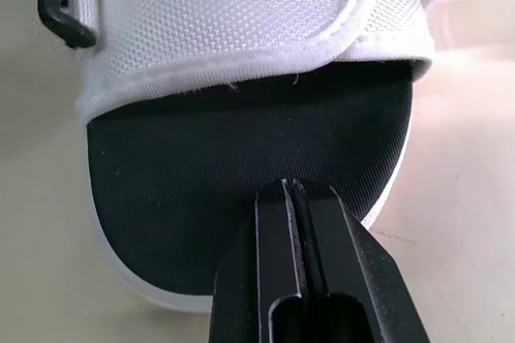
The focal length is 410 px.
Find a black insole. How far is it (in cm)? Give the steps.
Location: (179, 163)
Edges: (98, 214), (400, 151)
Span in the image = √((400 − 98)² + (214 − 151)²) = 309 px
Physical span ≈ 7.9 cm
Distance from the camera = focal length × physical span ÷ span in the image = 410 × 7.9 ÷ 309 = 10.5 cm
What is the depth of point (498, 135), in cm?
12.3
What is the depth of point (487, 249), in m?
0.111
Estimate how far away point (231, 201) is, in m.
0.102
